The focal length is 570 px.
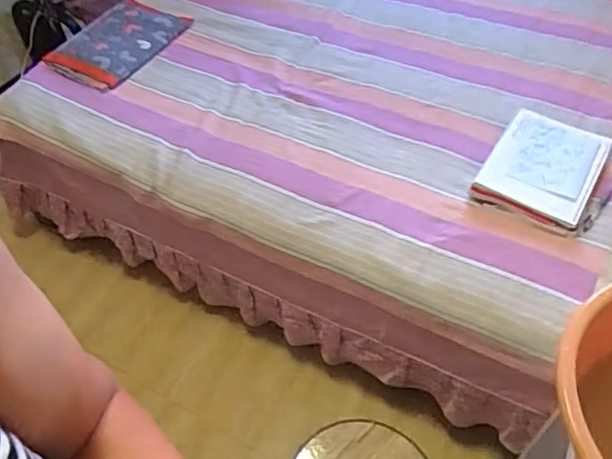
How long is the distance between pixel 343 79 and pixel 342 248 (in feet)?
1.894

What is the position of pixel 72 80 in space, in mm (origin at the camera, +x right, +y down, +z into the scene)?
(-660, -421, 1584)

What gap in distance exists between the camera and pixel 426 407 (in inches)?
54.47

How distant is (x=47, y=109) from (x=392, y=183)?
936 millimetres

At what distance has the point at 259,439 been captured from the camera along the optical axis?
1.395 meters

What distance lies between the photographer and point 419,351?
3.973 feet

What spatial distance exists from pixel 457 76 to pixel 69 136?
1.033m

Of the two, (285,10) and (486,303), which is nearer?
(486,303)

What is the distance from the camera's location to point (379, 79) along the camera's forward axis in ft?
4.985

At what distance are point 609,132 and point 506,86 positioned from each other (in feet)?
1.023

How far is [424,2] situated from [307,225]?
0.979 metres

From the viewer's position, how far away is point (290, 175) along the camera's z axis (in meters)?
1.320

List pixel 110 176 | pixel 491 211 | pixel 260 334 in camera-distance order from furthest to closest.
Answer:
pixel 260 334, pixel 110 176, pixel 491 211

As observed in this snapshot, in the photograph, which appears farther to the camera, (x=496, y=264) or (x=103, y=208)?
(x=103, y=208)

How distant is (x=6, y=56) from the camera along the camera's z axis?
2306mm

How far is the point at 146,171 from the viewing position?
4.502ft

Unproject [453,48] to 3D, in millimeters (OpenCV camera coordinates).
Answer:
(434, -533, 1682)

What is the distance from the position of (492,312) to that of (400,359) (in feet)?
0.887

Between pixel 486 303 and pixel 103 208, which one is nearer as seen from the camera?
pixel 486 303

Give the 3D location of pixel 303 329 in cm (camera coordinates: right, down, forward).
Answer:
(-0.6, 24.6, 140.2)

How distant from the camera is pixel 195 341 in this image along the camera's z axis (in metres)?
1.559

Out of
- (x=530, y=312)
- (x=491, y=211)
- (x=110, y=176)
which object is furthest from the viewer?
(x=110, y=176)

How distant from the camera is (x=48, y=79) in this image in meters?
1.602
